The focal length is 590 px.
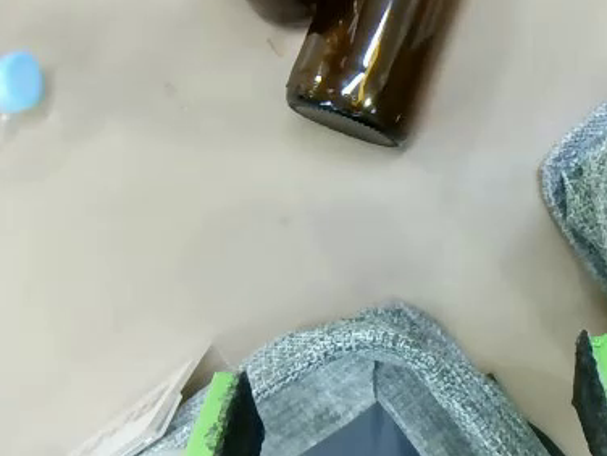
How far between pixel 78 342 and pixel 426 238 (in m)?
0.190

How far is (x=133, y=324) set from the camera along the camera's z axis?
11.26 inches

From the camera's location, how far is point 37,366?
304mm

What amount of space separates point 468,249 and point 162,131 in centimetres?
16.0

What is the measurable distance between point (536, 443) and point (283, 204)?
5.94 inches

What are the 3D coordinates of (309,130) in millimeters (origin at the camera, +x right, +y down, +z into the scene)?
(2, -45, 266)

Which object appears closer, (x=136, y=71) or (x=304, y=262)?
(x=304, y=262)

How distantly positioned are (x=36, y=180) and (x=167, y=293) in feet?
0.358

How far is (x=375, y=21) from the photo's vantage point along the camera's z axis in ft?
0.687

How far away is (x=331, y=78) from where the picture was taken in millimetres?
213

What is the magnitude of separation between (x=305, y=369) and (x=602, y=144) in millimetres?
148

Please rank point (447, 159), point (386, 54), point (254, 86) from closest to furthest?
1. point (386, 54)
2. point (447, 159)
3. point (254, 86)

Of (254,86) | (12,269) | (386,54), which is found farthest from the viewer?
(12,269)

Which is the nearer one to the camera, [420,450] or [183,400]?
[420,450]

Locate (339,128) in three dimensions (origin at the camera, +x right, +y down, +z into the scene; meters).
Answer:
(0.015, -0.043, 0.250)

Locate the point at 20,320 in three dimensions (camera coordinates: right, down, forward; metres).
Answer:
(-0.165, 0.053, 0.310)

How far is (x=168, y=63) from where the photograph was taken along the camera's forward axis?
292mm

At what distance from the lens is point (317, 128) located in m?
0.264

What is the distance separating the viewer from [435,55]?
222 mm

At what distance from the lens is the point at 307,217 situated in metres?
0.262

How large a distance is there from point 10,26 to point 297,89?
232 millimetres

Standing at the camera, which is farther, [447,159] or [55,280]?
[55,280]

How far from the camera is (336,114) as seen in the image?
21.9 centimetres
